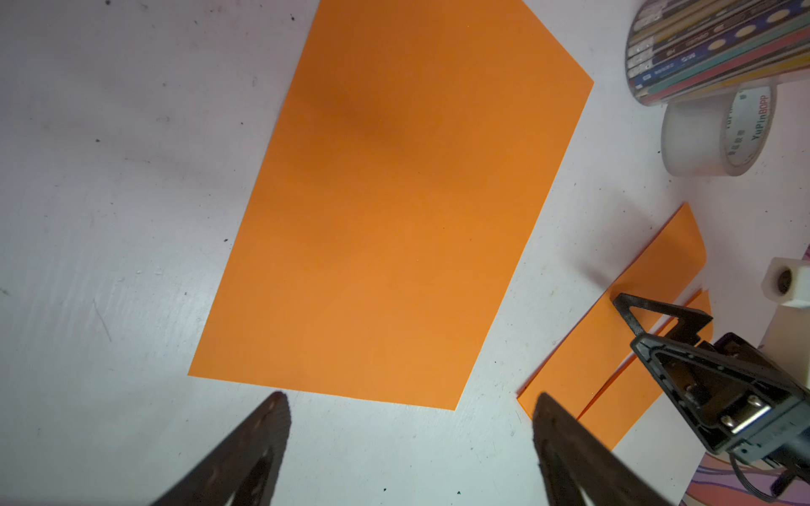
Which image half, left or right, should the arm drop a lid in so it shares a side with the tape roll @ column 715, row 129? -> right
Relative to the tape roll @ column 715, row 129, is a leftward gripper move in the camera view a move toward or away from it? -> away from
